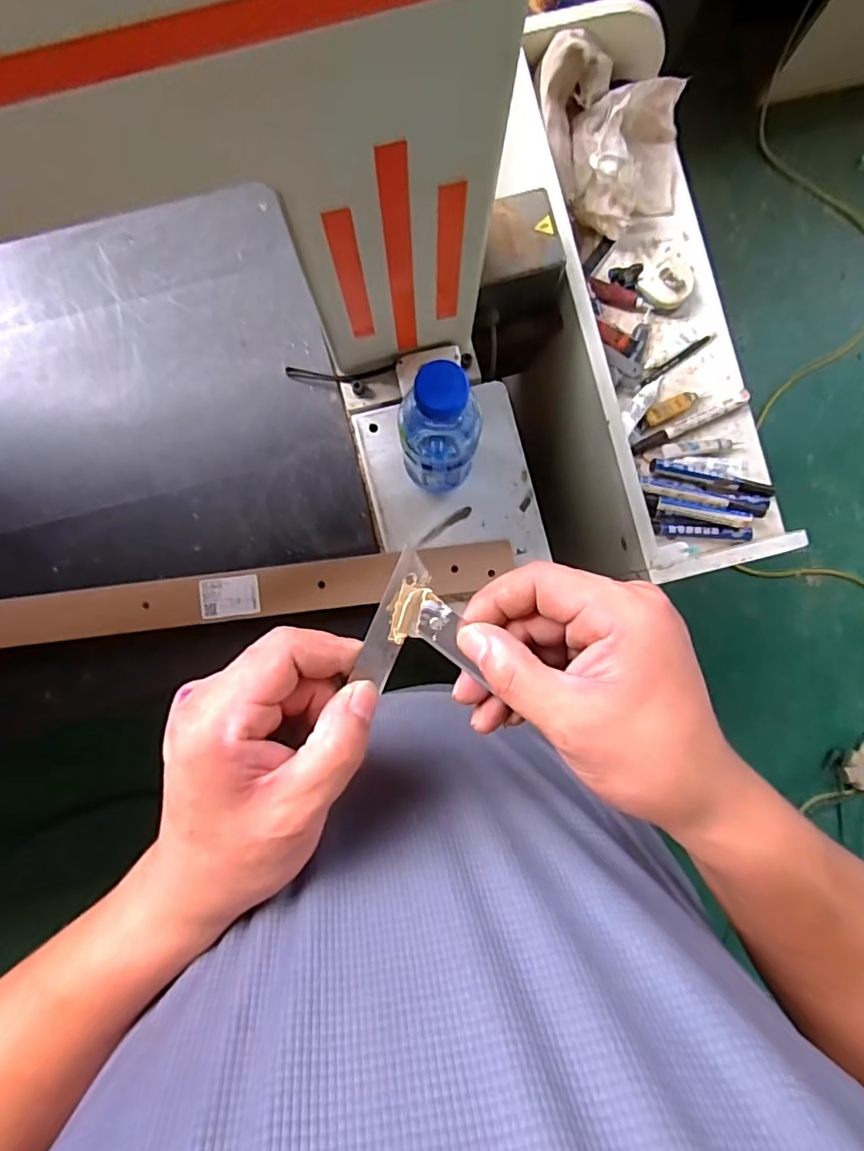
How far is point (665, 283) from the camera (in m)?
0.74
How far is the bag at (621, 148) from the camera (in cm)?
71.4
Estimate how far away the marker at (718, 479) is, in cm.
73.6
